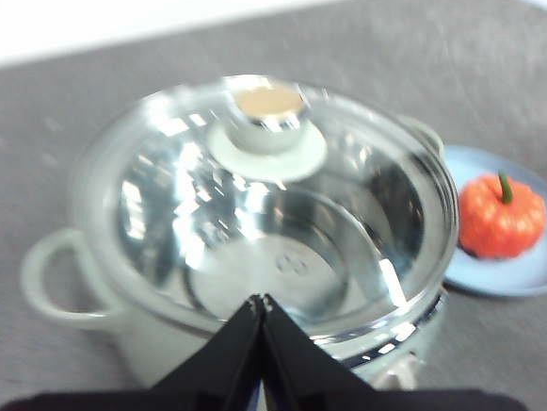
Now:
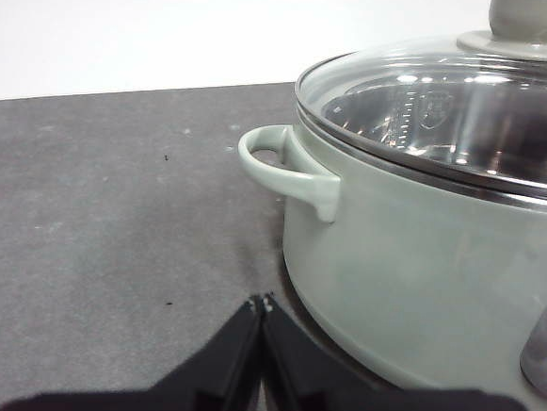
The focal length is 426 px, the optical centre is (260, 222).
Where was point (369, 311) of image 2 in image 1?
hidden
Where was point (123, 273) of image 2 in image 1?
out of view
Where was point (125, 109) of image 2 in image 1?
out of view
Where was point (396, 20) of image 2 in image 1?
out of view
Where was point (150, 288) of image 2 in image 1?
out of view
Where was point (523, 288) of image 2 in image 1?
hidden
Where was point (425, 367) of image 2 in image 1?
out of view
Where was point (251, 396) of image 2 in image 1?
on the gripper
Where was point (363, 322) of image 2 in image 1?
hidden
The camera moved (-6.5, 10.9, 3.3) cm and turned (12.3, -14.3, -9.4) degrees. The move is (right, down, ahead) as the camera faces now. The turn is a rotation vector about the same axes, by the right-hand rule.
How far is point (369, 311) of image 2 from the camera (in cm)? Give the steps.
Match in image 1: hidden, so can't triangulate
Estimated depth: about 21.4 cm
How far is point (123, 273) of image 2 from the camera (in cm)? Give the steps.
Match in image 1: out of view, so can't triangulate
Estimated depth: about 32.9 cm
